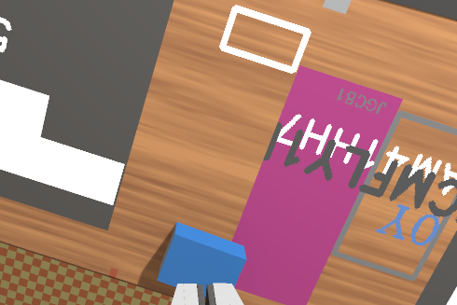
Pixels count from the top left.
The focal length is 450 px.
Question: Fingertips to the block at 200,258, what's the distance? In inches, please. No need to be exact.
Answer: about 3 inches

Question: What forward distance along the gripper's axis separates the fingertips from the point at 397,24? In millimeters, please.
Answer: about 99 millimeters

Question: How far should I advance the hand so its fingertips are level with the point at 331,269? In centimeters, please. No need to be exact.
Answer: about 8 centimeters

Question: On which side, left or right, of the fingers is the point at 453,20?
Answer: right

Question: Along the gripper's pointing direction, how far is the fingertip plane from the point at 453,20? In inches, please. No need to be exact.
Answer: about 4 inches

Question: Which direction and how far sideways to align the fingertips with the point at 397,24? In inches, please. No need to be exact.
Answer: right by 3 inches

